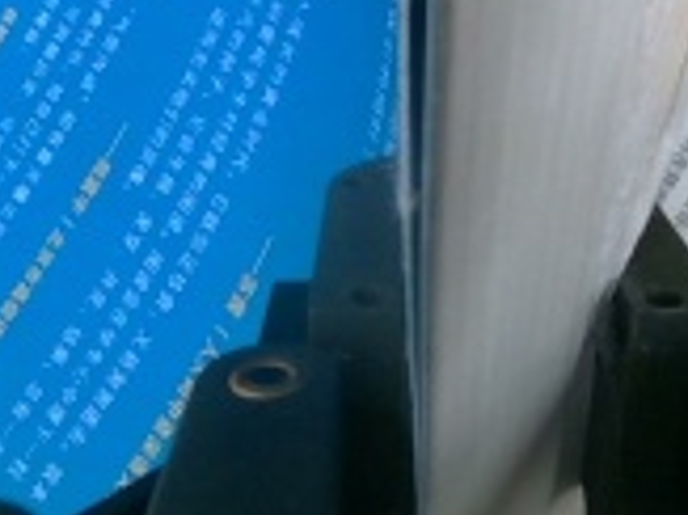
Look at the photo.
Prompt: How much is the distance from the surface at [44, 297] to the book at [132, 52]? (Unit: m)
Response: 0.060 meters

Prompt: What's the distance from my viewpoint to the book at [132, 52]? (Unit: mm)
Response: 216 millimeters

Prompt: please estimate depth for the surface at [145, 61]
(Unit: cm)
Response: 21.5 centimeters

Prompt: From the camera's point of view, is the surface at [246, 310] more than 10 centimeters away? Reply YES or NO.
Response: YES

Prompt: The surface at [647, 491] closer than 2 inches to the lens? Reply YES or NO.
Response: NO

